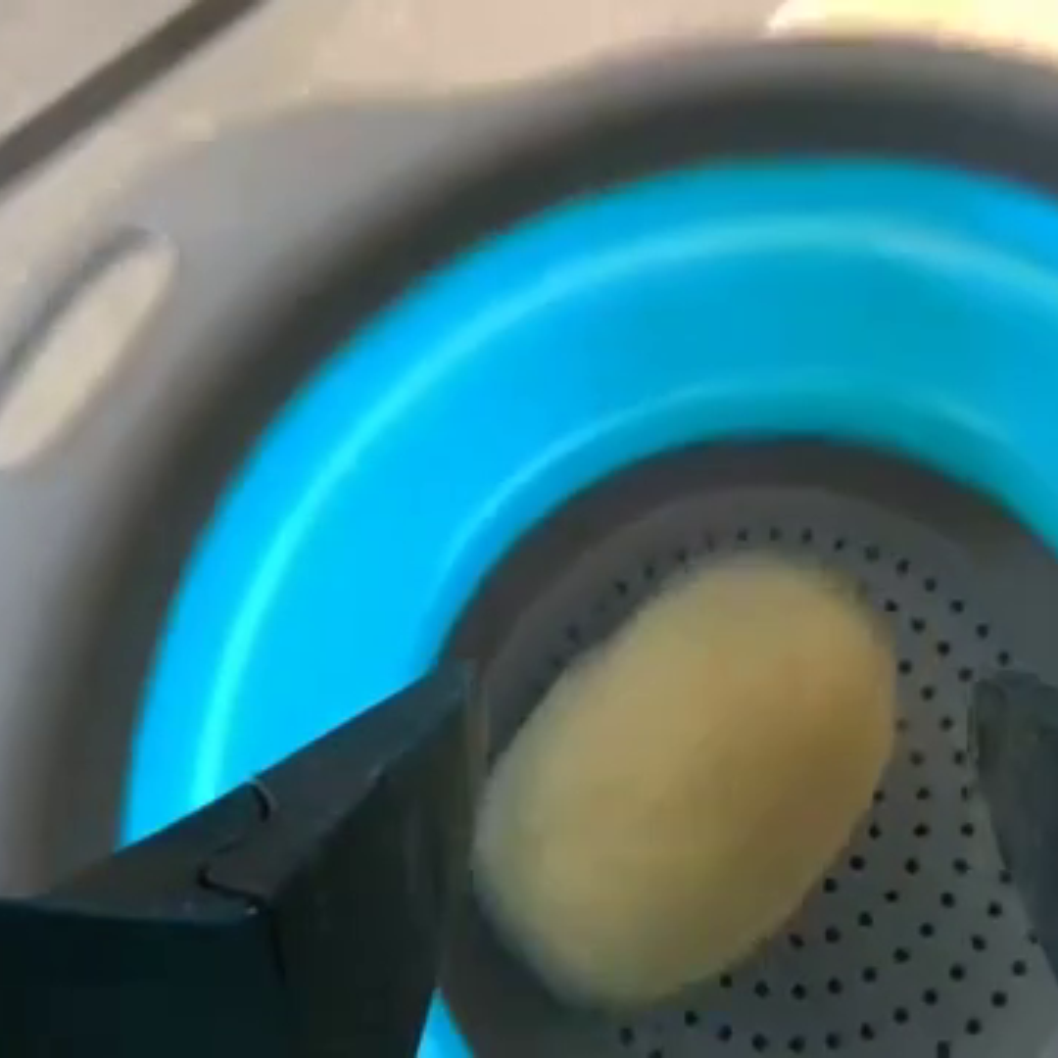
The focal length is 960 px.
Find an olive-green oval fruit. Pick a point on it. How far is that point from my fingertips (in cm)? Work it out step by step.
Where the fingertips would meet: at (734, 704), depth ≈ 11.0 cm
Olive-green oval fruit: at (683, 768), depth ≈ 17.1 cm
Ahead = object depth - fingertip depth = 17.1 - 11.0 = 6.1 cm
Right of the fingertips ≈ -0.3 cm
Down from the fingertips ≈ 2.2 cm
Total distance = √(ahead² + right² + down²) = √(6.1² + (-0.3)² + 2.2²) = 6.5 cm
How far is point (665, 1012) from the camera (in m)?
0.169
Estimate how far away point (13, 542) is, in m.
0.108
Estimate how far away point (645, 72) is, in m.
0.128
